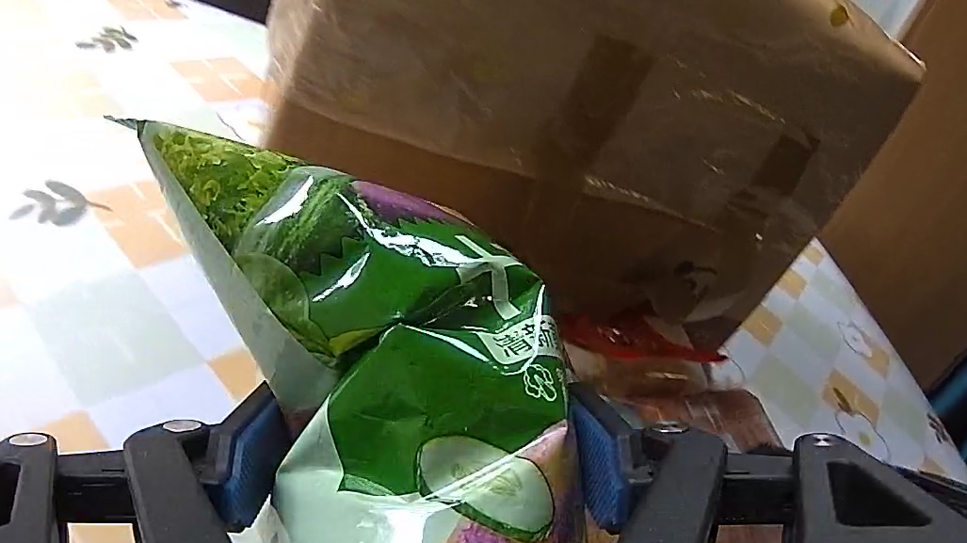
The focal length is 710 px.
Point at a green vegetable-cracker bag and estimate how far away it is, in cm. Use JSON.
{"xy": [381, 315], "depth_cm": 11.6}
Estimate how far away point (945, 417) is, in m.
0.67
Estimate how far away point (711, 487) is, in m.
0.08
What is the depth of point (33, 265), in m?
0.27
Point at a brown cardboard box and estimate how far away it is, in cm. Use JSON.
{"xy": [518, 26], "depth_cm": 26.3}
